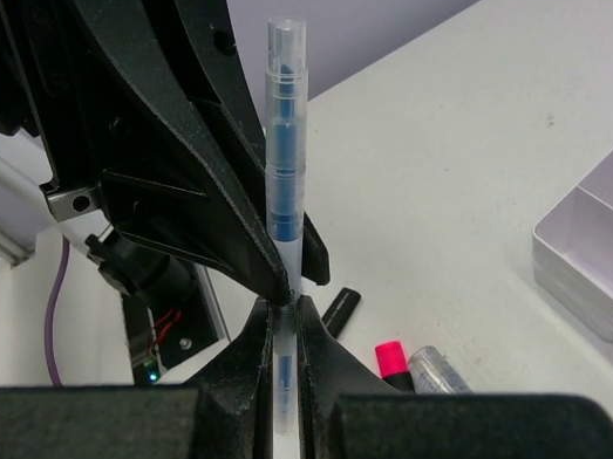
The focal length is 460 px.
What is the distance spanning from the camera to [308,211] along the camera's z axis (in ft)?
1.995

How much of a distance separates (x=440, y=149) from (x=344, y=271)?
20.8cm

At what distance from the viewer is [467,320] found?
1.456 ft

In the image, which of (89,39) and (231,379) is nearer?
(231,379)

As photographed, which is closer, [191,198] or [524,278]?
[191,198]

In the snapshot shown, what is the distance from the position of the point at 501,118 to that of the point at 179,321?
1.553 ft

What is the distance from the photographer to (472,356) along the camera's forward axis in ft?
1.377

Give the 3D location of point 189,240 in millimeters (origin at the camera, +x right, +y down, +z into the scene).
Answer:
(-39, 4, 152)

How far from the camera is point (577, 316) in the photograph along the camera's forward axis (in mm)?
409

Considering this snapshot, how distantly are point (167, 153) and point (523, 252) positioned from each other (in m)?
0.419

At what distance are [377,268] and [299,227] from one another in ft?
1.310

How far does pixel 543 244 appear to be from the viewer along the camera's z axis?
39.0 cm

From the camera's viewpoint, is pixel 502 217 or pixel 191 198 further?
pixel 502 217

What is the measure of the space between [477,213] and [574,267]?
0.521 ft

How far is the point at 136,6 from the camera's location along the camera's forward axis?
120 millimetres

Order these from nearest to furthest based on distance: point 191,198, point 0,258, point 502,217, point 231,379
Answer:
1. point 231,379
2. point 191,198
3. point 502,217
4. point 0,258

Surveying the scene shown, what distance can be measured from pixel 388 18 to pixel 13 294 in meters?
0.763

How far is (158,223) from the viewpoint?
16.1 cm

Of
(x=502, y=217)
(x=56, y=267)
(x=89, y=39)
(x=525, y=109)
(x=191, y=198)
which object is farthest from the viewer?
(x=56, y=267)

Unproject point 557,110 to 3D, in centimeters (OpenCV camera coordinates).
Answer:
(30.5, -14.5, 57.0)

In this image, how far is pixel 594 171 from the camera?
385mm

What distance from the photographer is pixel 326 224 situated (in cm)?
58.4

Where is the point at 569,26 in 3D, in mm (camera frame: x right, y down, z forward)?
(369, -286, 660)
